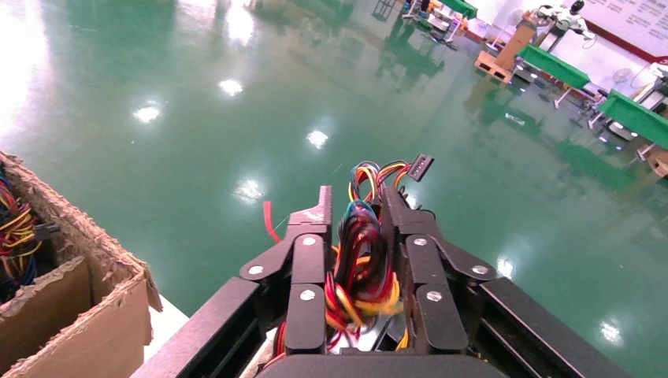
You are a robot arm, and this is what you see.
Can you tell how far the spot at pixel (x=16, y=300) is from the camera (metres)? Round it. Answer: 0.28m.
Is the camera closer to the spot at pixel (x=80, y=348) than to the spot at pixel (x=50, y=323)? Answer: Yes.
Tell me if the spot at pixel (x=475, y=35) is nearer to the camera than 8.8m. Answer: Yes.
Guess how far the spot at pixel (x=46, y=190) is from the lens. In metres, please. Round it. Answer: 0.33m.
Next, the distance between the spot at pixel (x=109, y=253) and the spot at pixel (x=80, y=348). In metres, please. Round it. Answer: 0.08m.
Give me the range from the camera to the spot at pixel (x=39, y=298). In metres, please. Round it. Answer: 0.30m.
